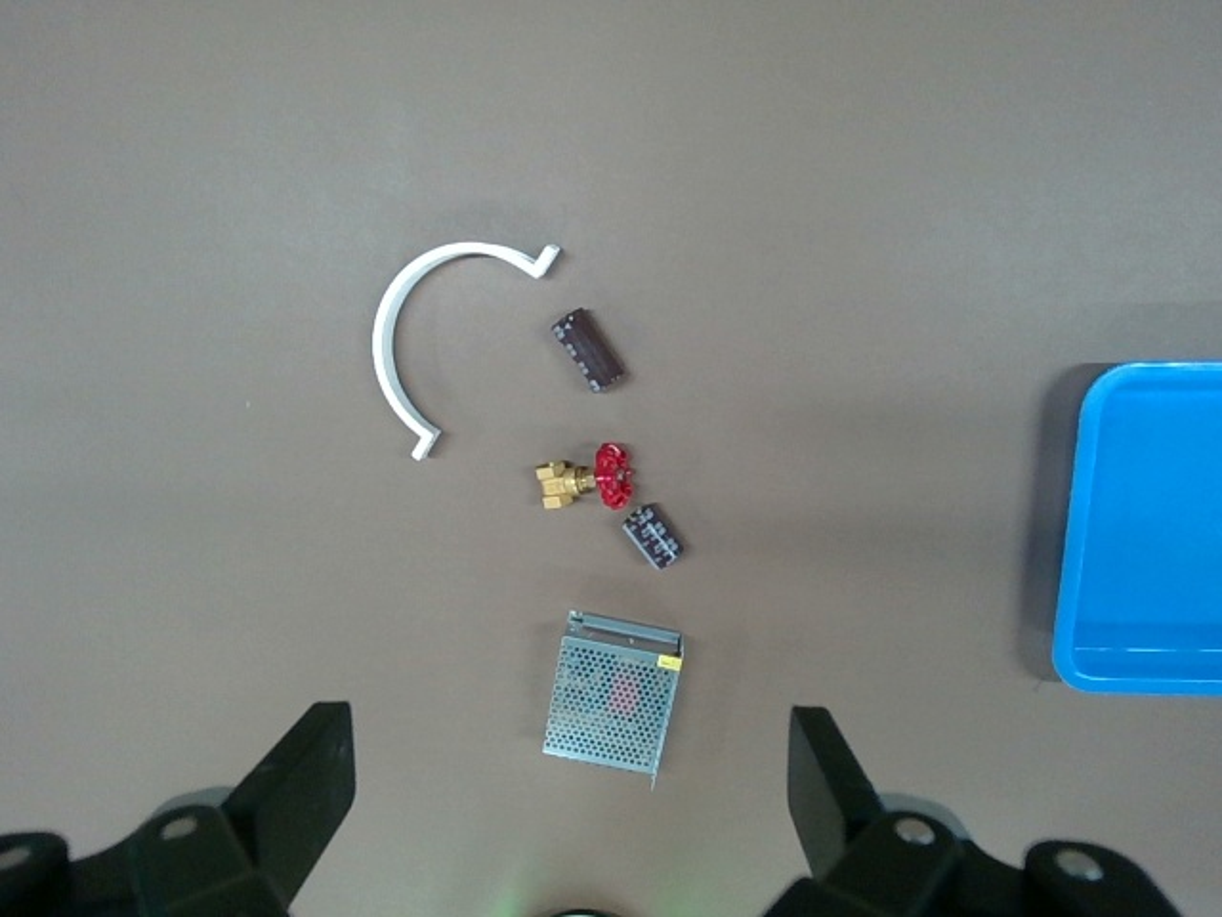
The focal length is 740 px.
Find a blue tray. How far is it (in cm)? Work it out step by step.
Position in the image: (1138, 606)
Endpoints: (1137, 363), (1137, 692)
Apparent size = 692 - 363 = 329 px
True size: about 26.2 cm
Depth = focal length * true size / apparent size = 740 * 26.2 / 329 = 58.9 cm
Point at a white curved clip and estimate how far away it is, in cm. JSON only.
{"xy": [531, 266], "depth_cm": 55.6}
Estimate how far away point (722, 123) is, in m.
0.549
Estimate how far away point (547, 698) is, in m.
0.653
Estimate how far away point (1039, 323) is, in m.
0.565
